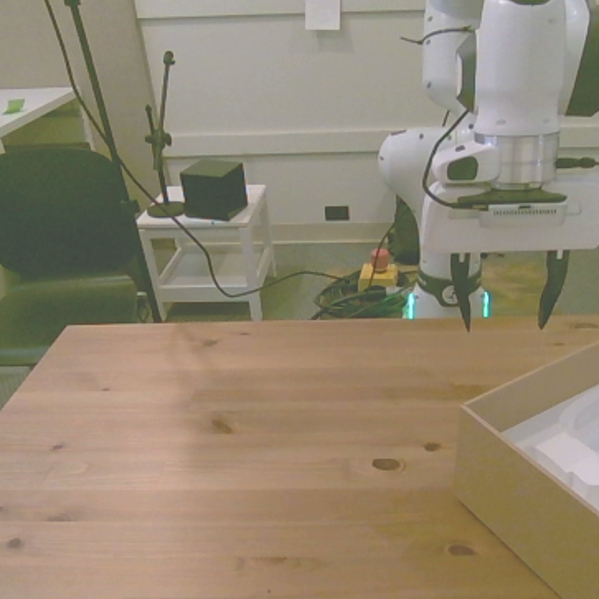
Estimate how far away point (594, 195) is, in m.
0.68
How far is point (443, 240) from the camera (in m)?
0.71
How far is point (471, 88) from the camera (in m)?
0.68
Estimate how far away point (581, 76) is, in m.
0.68
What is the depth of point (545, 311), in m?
0.76
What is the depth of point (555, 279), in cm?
73.7
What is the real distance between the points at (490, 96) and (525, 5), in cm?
8.1
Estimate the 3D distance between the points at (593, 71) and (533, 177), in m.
0.14
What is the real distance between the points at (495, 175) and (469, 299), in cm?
15.0
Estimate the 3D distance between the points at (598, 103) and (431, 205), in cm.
21.6
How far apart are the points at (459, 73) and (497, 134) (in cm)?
10.1
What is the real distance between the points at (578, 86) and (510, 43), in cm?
12.9
